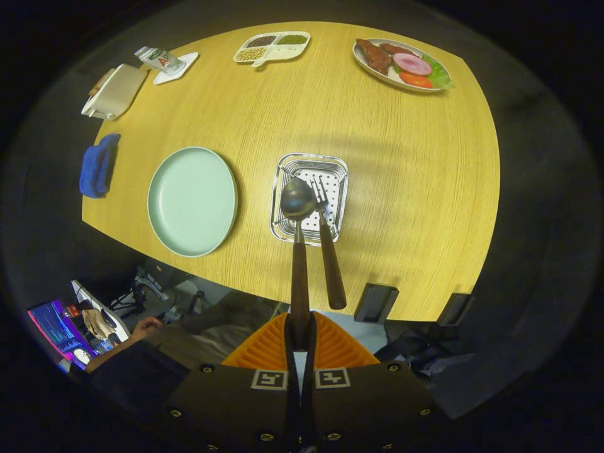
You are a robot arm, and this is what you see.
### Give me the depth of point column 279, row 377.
Around 61 mm.

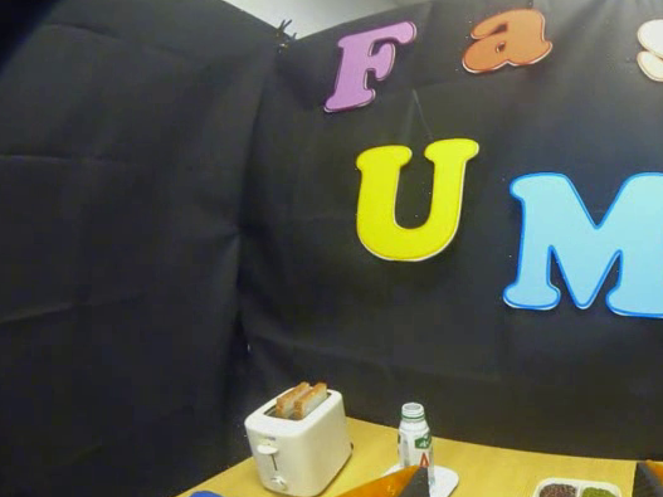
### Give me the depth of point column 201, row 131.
Around 1332 mm.

